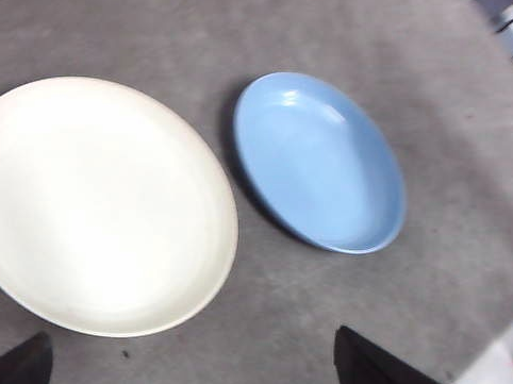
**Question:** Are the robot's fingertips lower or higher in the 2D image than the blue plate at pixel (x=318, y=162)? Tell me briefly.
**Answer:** In the 2D image, the robot's fingertips appear lower than the blue plate at pixel (x=318, y=162).

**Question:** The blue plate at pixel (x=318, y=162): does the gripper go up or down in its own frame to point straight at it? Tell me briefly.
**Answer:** It's down in the gripper's frame.

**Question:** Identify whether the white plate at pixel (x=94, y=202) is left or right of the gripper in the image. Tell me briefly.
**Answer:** It's left for the white plate at pixel (x=94, y=202).

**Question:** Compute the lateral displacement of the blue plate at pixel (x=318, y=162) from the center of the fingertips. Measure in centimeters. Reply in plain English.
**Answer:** For the blue plate at pixel (x=318, y=162): 12.7 cm to the right.

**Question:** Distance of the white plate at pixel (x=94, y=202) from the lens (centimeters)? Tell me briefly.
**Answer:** 36.2 cm, roughly.

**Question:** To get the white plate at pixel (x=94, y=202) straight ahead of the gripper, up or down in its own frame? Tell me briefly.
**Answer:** Shift down.

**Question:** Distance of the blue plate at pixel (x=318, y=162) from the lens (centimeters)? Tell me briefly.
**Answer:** I'd estimate 50.1 cm.

